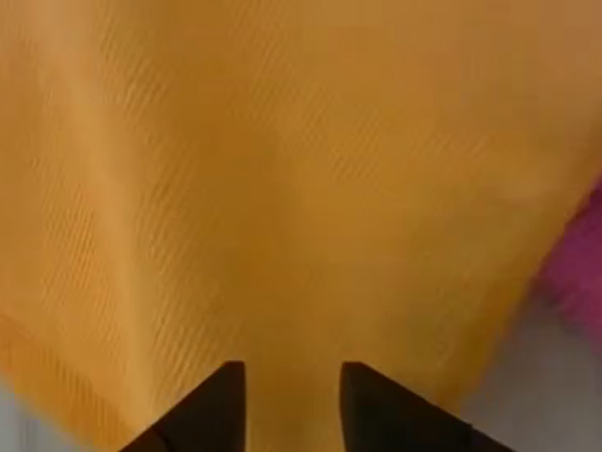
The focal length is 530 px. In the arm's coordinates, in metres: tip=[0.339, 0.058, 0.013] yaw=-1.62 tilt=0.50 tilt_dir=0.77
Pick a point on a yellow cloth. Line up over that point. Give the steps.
Yellow cloth: at (149, 189)
Spot straight below the gripper: (322, 379)
Gap right in the image ≈ -0.042 m
Gap up in the image ≈ 0.046 m
Image right, in the arm's axes = (cos(yaw), sin(yaw)) = (cos(-1.62), sin(-1.62)) = (-0.049, -0.999)
Image up, in the arm's axes = (-sin(yaw), cos(yaw)) = (0.999, -0.049)
Move = gap right × image right + gap up × image up = -0.042 × (-0.049, -0.999) + 0.046 × (0.999, -0.049) = (0.048, 0.040) m
Goal = tip + move = (0.339, 0.058) + (0.048, 0.040) = (0.387, 0.098) m
Distance to move = √(0.048² + 0.040²) = 0.062 m
Lined up to begin with (within 0.02 m)? 0.062 ≥ 0.02, so no
